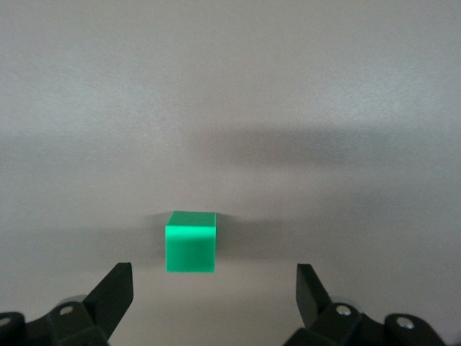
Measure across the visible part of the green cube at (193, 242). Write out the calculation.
True size ≈ 3.4 cm
Edges: (165, 242), (215, 242)
Apparent size = 215 − 165 = 50 px
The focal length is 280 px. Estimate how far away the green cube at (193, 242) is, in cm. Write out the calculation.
Distance = focal length × true size ÷ apparent size = 280 × 3.4 ÷ 50 = 19.0 cm
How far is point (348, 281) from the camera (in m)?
0.242
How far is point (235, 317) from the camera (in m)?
0.245
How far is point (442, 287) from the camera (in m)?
0.244
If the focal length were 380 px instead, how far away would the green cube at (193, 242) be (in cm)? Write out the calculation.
Distance = focal length × true size ÷ apparent size = 380 × 3.4 ÷ 50 = 25.8 cm
